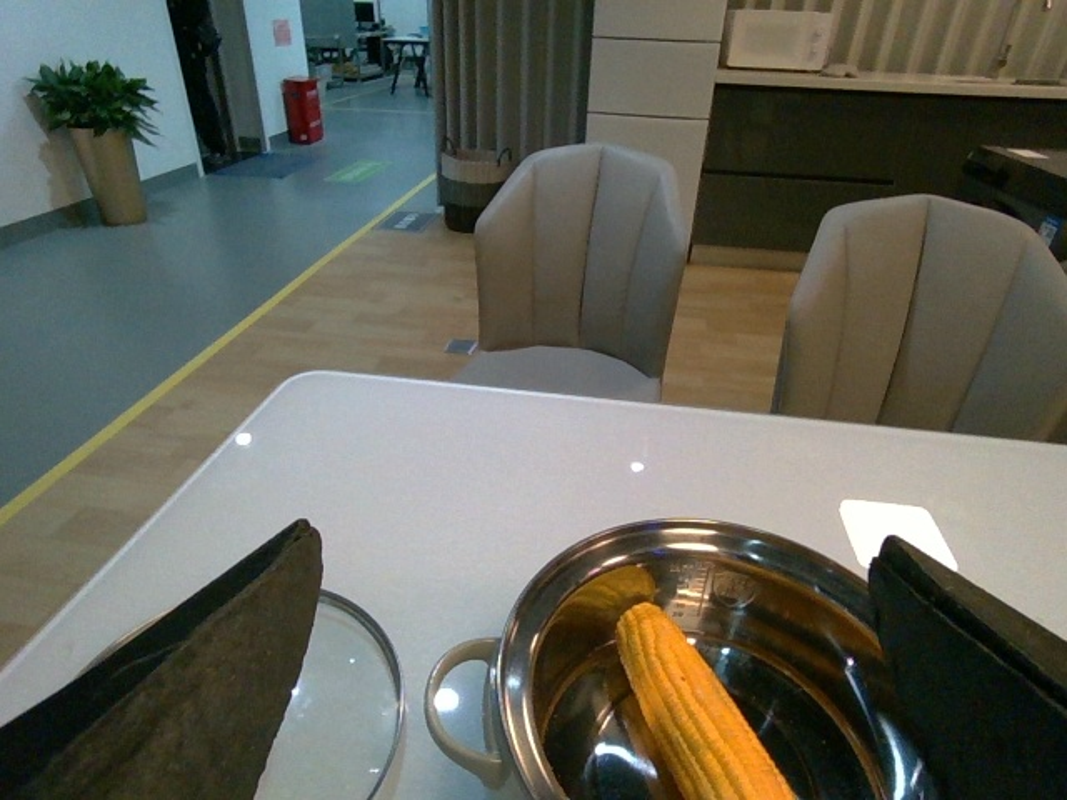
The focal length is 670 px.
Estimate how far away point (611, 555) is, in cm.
40.5
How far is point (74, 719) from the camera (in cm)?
6.1
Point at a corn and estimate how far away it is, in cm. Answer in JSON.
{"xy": [717, 759], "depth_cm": 33.1}
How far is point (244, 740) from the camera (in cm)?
8.0
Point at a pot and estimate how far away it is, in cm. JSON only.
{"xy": [776, 615], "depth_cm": 41.0}
